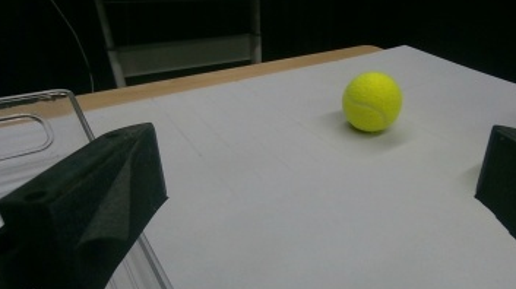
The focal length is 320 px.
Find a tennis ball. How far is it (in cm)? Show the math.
Position in the image: (373, 94)
Edge pixels: (342, 101), (401, 101)
Size in the image = 401 − 342 = 59 px
Physical size ≈ 6.3 cm
Depth = focal length × physical size ÷ size in the image = 320 × 6.3 ÷ 59 = 34.2 cm
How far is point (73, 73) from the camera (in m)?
1.357
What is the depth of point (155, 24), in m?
1.456
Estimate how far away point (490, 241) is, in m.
0.240
